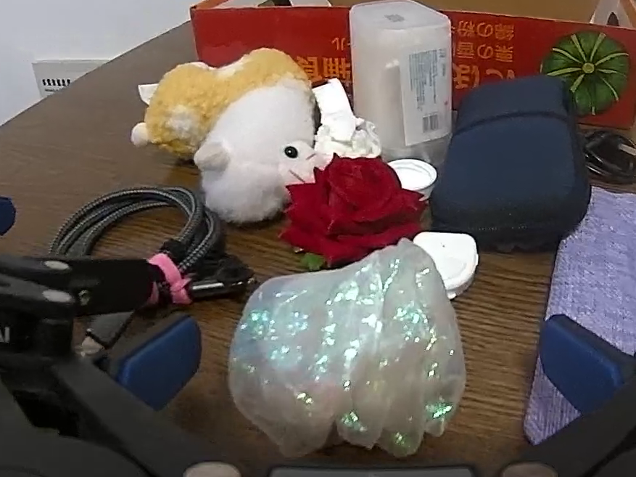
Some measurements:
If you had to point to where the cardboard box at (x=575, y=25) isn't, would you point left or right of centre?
left
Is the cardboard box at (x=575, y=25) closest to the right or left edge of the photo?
right
